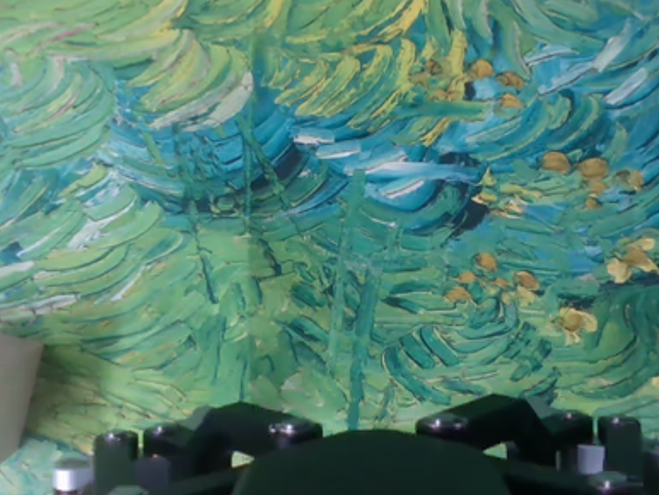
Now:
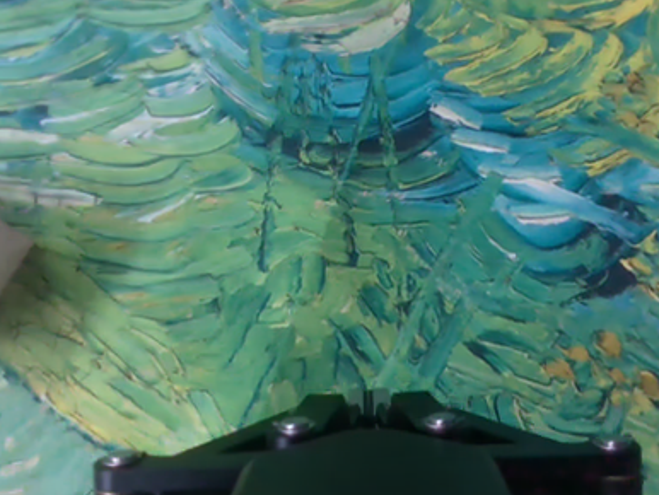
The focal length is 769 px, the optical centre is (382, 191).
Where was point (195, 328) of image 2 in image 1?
[182, 363]
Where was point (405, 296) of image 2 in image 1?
[326, 282]
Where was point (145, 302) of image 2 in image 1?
[139, 358]
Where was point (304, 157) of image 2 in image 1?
[215, 209]
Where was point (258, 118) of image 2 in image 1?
[172, 194]
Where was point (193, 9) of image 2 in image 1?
[96, 133]
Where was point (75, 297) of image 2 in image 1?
[88, 372]
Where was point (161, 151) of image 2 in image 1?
[110, 243]
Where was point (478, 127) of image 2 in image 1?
[333, 140]
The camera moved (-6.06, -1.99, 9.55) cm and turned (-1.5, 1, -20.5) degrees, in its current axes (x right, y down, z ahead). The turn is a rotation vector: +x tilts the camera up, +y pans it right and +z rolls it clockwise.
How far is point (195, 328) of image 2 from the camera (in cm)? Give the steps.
Same point in image 1: (182, 363)
Lens distortion: small
Corrected for the turn = (182, 363) rotated by (1.5, -1, 20.5) degrees = (125, 260)
Shift in x = 125 - 195 = -70 px
Pixels from centre = 125 - 382 = -257 px
Depth = (focal length * move right - pixels from centre * move ahead) / shift = (769 * (-6.06) - (-257) * 9.55) / (-70) = (-4660.14 - (-2454.35)) / (-70) = -2205.79 / (-70) = 31.5 cm
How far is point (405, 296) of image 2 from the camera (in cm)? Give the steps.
Same point in image 1: (326, 282)
Lens distortion: small
Corrected for the turn = (326, 282) rotated by (1.5, -1, 20.5) degrees = (288, 235)
Shift in x = 288 - 405 = -117 px
Pixels from centre = 288 - 382 = -94 px
Depth = (focal length * move right - pixels from centre * move ahead) / shift = (769 * (-6.06) - (-94) * 9.55) / (-117) = (-4660.14 - (-897.7)) / (-117) = -3762.44 / (-117) = 32.2 cm
